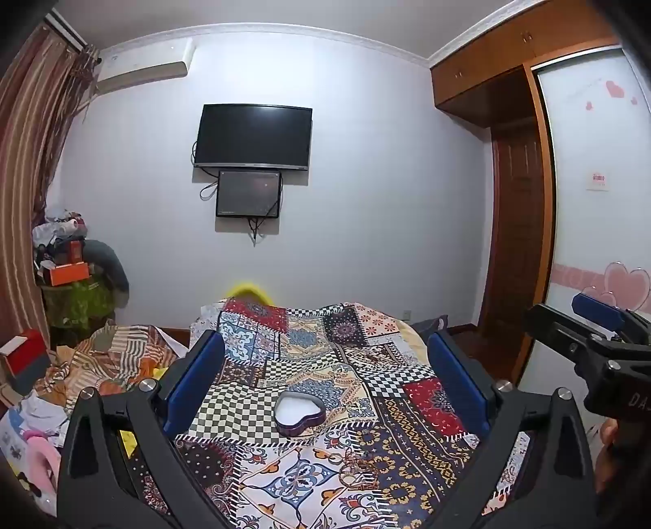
Q1. Not the pixel distance, the real one: how far is the surface at (449, 237) from the surface at (344, 168) in m?
A1. 1.05 m

Q2. whether the surface at (287, 329) is farther from the viewer than the surface at (516, 167)
Reply YES or NO.
A2. NO

Q3. What's the z-distance of the surface at (379, 259) from the camera in m?
A3. 1.78 m

